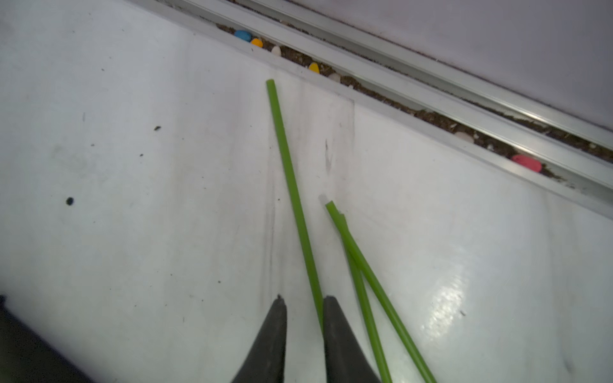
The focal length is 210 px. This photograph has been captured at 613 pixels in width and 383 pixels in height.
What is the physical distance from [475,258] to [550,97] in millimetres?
110

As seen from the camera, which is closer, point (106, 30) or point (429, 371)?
point (429, 371)

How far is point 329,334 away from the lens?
8.1cm

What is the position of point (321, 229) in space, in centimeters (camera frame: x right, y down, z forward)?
(1.0, 2.2, 11.7)

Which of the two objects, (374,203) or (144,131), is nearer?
(374,203)

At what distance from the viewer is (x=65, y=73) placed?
5.95 inches

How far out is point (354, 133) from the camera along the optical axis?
4.76 inches

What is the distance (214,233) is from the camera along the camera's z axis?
0.412 feet

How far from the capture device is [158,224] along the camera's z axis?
0.430 ft

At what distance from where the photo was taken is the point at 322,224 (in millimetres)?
117

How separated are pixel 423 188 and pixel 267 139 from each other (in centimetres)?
9.0

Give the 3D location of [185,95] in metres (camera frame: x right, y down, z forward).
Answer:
(-0.075, -0.054, 0.137)

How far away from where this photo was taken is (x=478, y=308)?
0.104m

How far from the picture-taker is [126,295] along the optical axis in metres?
0.128

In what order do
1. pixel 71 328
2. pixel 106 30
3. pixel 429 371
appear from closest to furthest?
pixel 429 371
pixel 71 328
pixel 106 30

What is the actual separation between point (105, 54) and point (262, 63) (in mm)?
114

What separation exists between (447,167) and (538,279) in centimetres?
6.3
